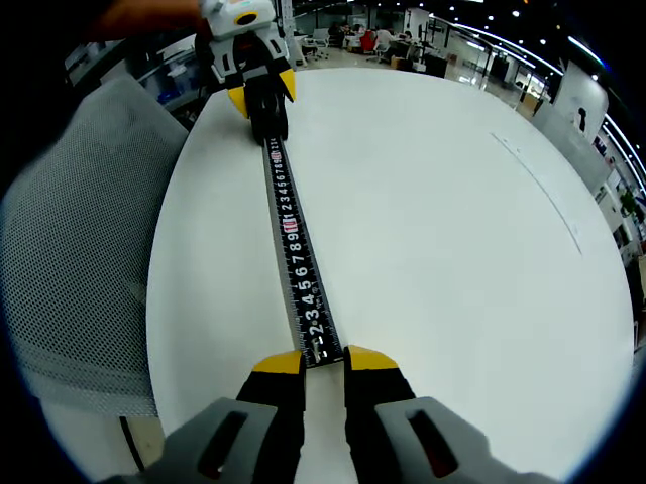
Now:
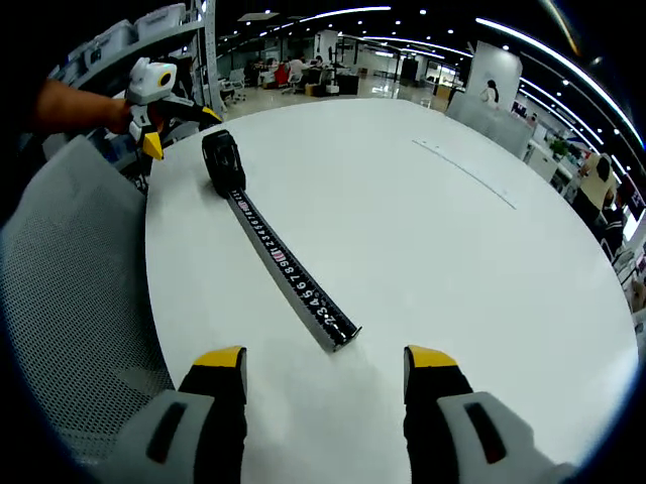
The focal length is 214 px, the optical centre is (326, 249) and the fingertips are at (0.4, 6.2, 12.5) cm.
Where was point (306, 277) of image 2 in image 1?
[310, 263]
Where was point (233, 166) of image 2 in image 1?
[274, 111]
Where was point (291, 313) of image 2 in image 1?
[278, 298]
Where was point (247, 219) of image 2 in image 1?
[273, 173]
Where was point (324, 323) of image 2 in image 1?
[307, 331]
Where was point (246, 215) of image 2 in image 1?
[274, 168]
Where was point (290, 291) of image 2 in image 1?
[284, 275]
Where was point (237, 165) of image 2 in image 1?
[279, 111]
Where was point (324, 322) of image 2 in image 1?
[308, 329]
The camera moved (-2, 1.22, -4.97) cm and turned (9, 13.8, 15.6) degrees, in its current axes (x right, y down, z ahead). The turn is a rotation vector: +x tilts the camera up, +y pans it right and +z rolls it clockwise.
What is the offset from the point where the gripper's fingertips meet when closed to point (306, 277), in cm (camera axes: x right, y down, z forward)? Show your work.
Match in image 1: (310, 263)
Lens distortion: small
With the camera's turn undone = (310, 263) rotated by (-9, -13.8, -15.6) degrees = (265, 310)
Parallax in x = 265 − 306 = -41 px
Pixels from centre = 265 − 326 = -61 px
Depth = (focal length × move right − pixels from centre × move ahead) ÷ parallax = (214 × (-2) − (-61) × (-4.97)) ÷ (-41) = (-428 − 303.17) ÷ (-41) = -731.17 ÷ (-41) = 17.8 cm
Right of the camera = (x − centre x) × depth ÷ focal length = (306 − 326) × 17.8 ÷ 214 = -1.7 cm
Down from the camera = (y − centre y) × depth ÷ focal length = (277 − 249) × 17.8 ÷ 214 = 2.3 cm
Offset = (right, down, depth) − fingertips = (-1.7, 2.3, 17.8) − (0.4, 6.2, 12.5) = (-2.1, -3.9, 5.3) cm
Would the fingertips close on that exact spot? no
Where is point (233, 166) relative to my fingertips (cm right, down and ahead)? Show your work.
Match in image 1: (274, 111)
Lens distortion: large, but it has little effect on this depth
With the camera's turn undone = (274, 111) rotated by (-9, -13.8, -15.6) degrees = (189, 168)
Parallax in x = 189 − 233 = -44 px
Pixels from centre = 189 − 326 = -137 px
Depth = (focal length × move right − pixels from centre × move ahead) ÷ parallax = (214 × (-2) − (-137) × (-4.97)) ÷ (-44) = (-428 − 680.89) ÷ (-44) = -1108.89 ÷ (-44) = 25.2 cm
Right of the camera ≈ -12.4 cm
Down from the camera ≈ -11.1 cm
Offset = (right, down, depth) − fingertips = (-12.4, -11.1, 25.2) − (0.4, 6.2, 12.5) = (-12.8, -17.3, 12.7) cm
Would the fingertips close on that exact spot? no
